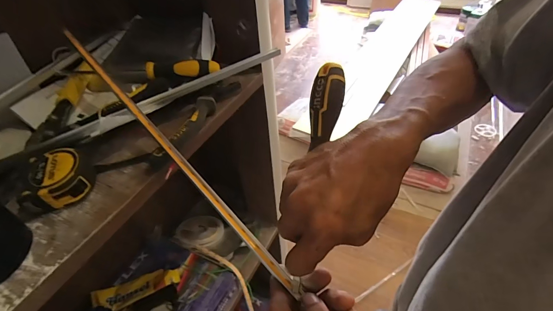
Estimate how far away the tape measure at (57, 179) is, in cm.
34.4
